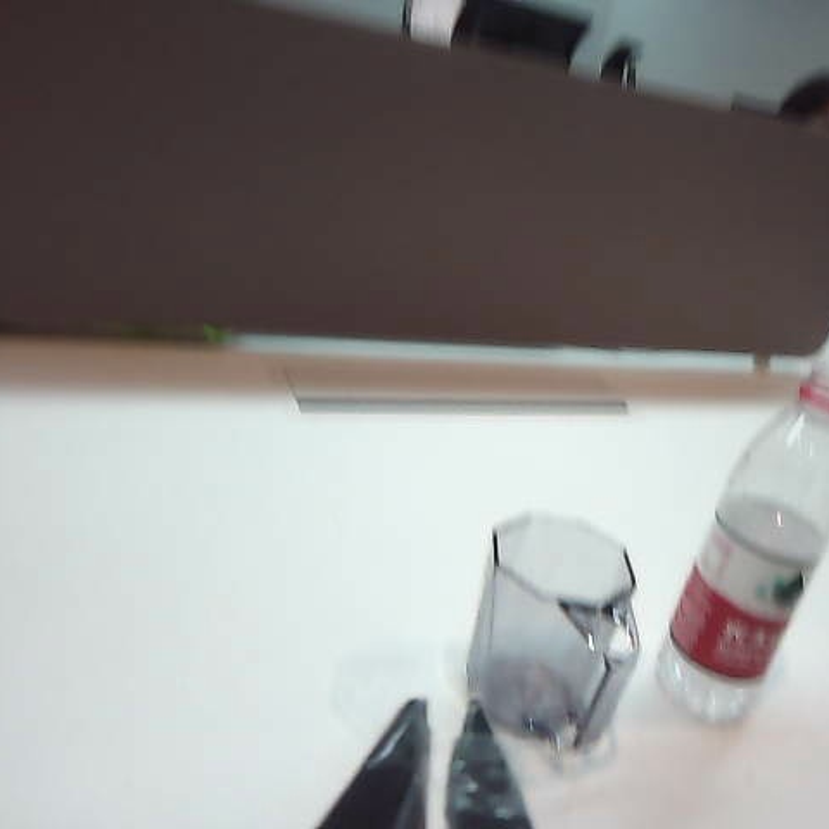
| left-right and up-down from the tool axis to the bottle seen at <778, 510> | Right: 143 millimeters, down: 167 millimeters. |
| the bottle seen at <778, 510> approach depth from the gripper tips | 279 millimeters. |
